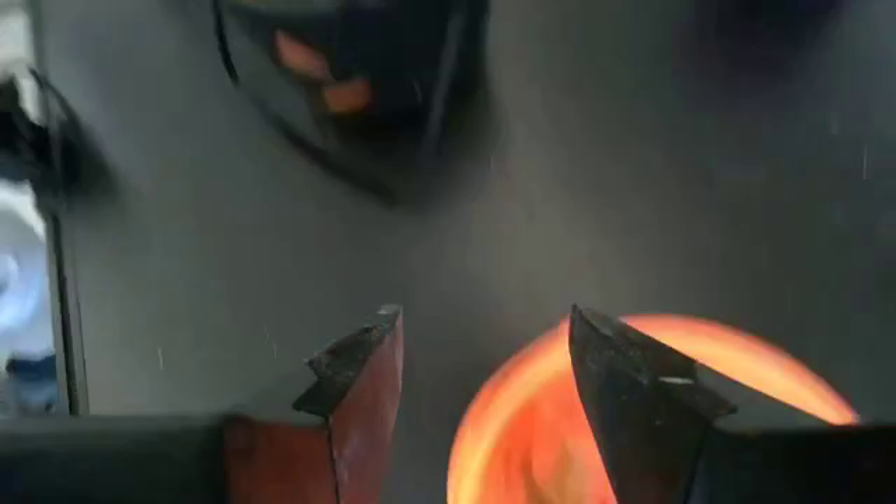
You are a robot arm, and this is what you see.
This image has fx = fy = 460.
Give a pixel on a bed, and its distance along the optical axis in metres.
bed not visible

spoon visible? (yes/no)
no

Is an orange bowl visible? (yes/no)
yes

